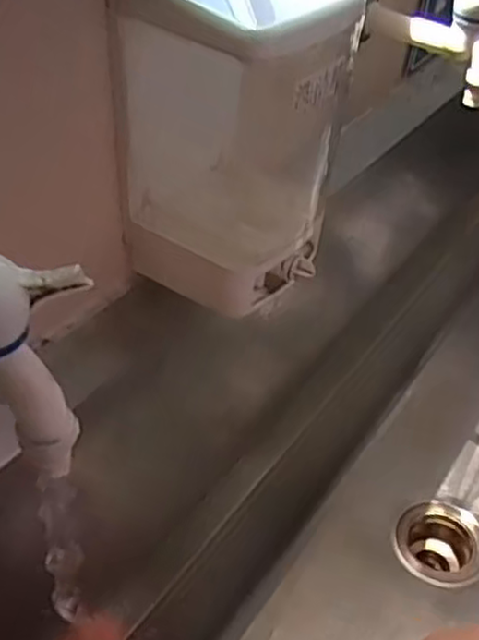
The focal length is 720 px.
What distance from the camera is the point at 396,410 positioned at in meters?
1.117

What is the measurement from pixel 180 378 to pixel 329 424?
249mm

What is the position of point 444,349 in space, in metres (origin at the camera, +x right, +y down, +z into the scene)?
(0.341, 0.050, 1.185)

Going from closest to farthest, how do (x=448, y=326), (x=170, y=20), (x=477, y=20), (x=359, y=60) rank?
(x=170, y=20)
(x=477, y=20)
(x=359, y=60)
(x=448, y=326)

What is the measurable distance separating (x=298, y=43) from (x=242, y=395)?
73.5 cm

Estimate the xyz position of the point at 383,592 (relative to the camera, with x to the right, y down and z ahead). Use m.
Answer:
(0.171, 0.322, 0.842)

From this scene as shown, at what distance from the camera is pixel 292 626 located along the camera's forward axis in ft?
2.554

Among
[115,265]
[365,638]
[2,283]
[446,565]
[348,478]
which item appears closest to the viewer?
[2,283]

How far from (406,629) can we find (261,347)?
1.420 ft

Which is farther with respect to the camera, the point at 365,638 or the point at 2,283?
the point at 365,638

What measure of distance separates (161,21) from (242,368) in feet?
2.364

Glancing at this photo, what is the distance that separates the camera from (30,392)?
10.74 inches

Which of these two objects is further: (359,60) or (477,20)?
(359,60)

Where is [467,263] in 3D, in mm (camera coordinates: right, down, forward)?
(368, -90, 1152)

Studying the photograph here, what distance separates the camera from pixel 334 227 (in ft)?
4.239

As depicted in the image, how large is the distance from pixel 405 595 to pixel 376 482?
8.13 inches

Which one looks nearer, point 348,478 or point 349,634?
point 349,634

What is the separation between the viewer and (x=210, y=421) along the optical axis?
1.028m

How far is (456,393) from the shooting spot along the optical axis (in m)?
1.161

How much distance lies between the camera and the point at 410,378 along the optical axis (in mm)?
1143

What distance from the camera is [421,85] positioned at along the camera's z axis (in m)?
0.785

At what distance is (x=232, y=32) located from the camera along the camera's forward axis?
0.339 m

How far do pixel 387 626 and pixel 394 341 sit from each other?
47.2 centimetres
